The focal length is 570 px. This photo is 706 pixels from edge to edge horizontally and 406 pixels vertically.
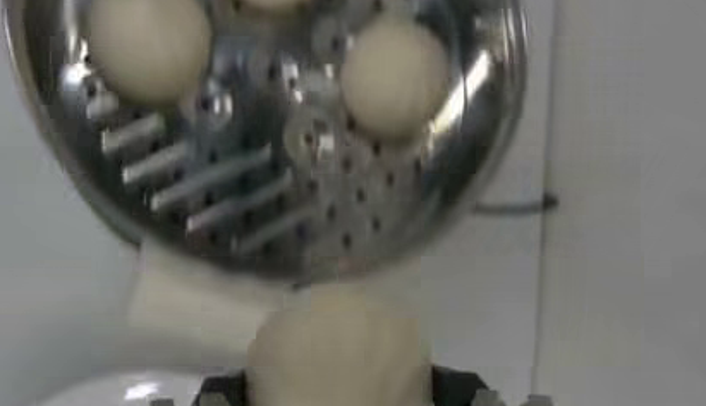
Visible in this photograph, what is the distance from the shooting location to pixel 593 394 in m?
0.47

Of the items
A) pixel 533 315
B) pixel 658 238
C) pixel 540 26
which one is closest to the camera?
pixel 658 238

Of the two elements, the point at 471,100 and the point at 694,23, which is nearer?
the point at 471,100

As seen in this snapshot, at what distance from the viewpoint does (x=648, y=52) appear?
1.643ft

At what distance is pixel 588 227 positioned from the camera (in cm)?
52.2

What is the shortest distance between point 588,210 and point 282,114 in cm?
30.3

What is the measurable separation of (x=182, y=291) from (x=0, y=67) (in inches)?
12.98

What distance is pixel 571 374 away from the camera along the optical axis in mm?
506

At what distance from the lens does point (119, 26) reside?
32.5 cm

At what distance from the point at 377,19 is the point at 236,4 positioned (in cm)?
9.9

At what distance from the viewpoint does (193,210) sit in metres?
0.36

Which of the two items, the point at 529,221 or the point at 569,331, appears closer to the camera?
the point at 569,331

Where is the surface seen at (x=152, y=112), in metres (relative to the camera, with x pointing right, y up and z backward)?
(-0.130, 0.058, -0.362)

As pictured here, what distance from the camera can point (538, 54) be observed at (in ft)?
2.07

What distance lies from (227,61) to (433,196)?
164 millimetres

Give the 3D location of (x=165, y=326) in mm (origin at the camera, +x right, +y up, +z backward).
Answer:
(-102, -67, -297)

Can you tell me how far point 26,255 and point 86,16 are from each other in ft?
0.71

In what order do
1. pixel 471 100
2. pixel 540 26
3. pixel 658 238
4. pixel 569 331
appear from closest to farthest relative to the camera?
pixel 471 100 → pixel 658 238 → pixel 569 331 → pixel 540 26

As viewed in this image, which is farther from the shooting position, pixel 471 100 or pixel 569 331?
pixel 569 331

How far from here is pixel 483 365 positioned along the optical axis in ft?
1.78

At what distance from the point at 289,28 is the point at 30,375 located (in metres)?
0.34

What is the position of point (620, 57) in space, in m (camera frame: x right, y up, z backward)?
(0.238, 0.128, -0.532)

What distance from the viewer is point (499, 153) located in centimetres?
34.4
